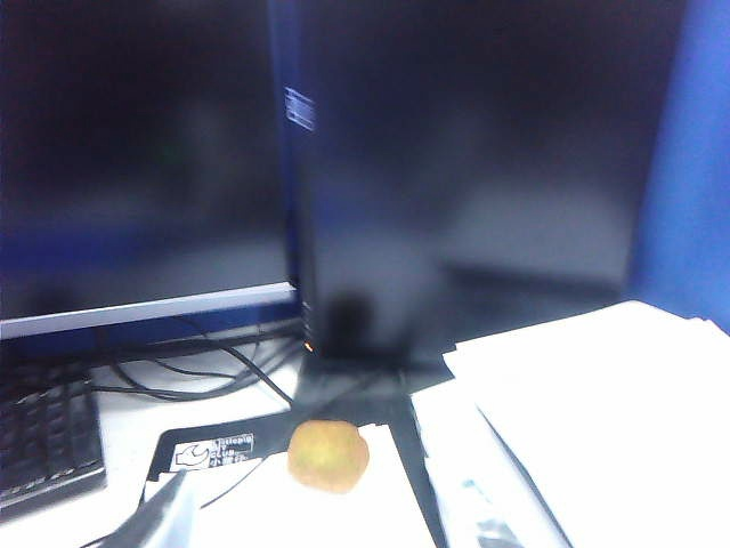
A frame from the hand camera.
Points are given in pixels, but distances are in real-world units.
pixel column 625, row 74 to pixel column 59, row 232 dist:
19.8 inches
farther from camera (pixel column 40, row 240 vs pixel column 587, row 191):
Pixel column 587, row 191
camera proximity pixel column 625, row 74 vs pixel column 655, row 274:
Pixel column 625, row 74
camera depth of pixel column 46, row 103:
15.4 inches
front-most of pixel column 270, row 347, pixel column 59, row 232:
Pixel column 59, row 232
